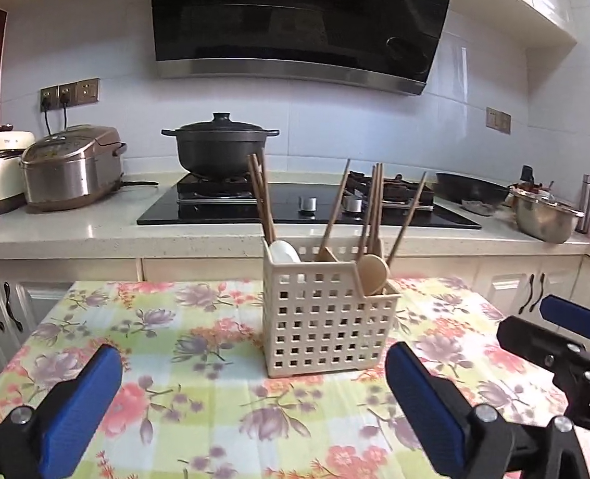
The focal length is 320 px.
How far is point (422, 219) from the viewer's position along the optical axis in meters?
0.733

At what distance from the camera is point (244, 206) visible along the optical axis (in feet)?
2.339

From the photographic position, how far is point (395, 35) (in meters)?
0.846

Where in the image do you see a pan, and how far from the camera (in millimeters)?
(472,188), 1015 millimeters

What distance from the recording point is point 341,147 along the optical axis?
44.17 inches

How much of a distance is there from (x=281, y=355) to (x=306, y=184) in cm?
77.9

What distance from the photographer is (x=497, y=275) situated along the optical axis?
718 millimetres

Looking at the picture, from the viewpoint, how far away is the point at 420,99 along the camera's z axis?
43.79 inches

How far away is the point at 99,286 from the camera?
0.510 metres

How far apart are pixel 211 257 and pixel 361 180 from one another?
50.7cm

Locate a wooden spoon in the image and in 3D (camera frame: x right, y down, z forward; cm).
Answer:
[375, 273], at (8.3, 3.3, 32.0)

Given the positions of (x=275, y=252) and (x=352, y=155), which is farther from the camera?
(x=352, y=155)

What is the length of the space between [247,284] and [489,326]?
44.6cm

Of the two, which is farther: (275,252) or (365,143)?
(365,143)

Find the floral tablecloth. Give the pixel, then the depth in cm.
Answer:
(203, 436), 25.5 cm

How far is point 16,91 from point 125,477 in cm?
135.5

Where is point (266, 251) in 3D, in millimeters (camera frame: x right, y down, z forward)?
(-29, 12, 327)

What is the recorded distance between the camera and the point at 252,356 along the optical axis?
38.4cm

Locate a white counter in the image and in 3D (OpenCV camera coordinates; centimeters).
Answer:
(73, 227), at (-44.6, -3.0, 54.2)

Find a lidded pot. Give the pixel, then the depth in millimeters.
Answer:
(222, 144), 691 millimeters

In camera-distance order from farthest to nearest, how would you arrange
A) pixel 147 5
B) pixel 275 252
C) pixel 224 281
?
1. pixel 147 5
2. pixel 224 281
3. pixel 275 252

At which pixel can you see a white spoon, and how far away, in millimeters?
[286,252], 342 millimeters

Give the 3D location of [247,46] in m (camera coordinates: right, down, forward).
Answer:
(-0.123, -0.580, 0.833)
